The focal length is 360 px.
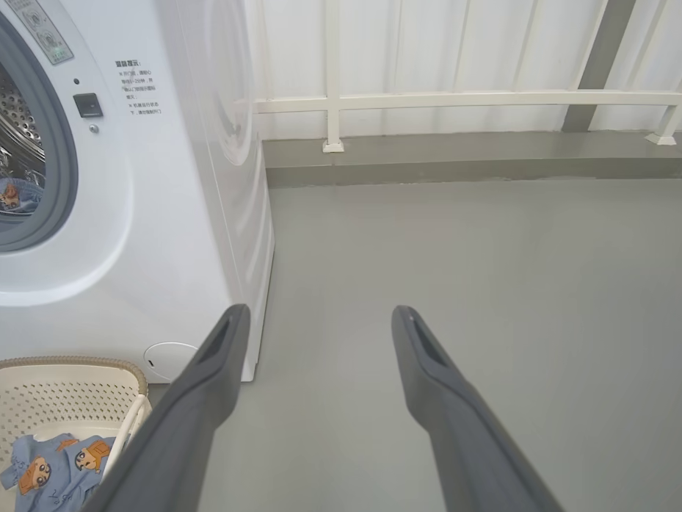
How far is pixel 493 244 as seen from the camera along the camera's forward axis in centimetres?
86.1

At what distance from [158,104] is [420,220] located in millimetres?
731

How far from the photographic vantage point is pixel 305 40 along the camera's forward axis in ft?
3.353

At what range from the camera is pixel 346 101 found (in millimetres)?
1055

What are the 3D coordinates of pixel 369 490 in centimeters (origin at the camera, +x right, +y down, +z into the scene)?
(3.5, 29.7, 46.1)

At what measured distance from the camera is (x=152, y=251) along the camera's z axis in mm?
391

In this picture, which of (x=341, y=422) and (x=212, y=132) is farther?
(x=341, y=422)

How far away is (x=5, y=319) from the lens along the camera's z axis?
44.6 centimetres

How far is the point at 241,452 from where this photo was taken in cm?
49.4

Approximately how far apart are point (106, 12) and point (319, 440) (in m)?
0.533

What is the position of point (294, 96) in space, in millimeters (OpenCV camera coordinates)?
(-146, -485, 1105)

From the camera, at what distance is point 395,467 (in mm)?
484

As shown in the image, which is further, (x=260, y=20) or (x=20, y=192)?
(x=260, y=20)

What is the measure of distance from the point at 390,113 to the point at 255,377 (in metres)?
0.969

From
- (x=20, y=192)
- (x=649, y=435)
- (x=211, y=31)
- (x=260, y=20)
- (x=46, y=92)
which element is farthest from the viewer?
(x=260, y=20)

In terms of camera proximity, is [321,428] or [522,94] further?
[522,94]

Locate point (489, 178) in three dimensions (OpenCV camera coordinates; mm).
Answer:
(428, -226, 1103)

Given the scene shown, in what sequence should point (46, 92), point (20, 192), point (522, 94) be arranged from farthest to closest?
1. point (522, 94)
2. point (20, 192)
3. point (46, 92)

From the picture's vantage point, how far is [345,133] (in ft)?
4.095

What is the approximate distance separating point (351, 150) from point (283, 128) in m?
0.237

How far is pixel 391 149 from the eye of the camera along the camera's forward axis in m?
1.164

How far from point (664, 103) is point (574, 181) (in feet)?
1.180

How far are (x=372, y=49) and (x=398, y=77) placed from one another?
11.1 cm
